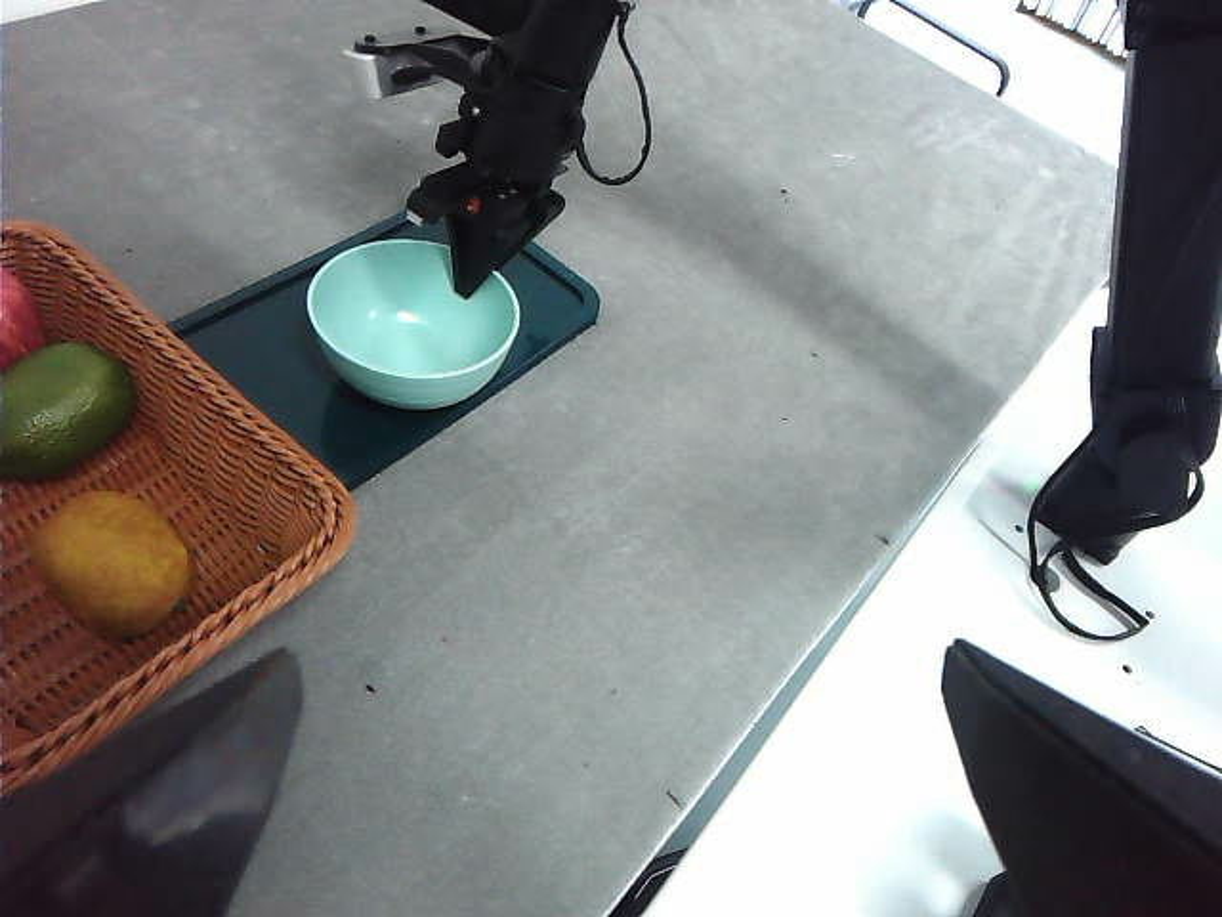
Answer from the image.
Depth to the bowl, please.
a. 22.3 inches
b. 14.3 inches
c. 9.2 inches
a
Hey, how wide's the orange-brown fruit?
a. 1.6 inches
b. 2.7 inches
b
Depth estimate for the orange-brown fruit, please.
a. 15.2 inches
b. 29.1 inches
a
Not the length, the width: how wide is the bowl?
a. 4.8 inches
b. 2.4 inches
a
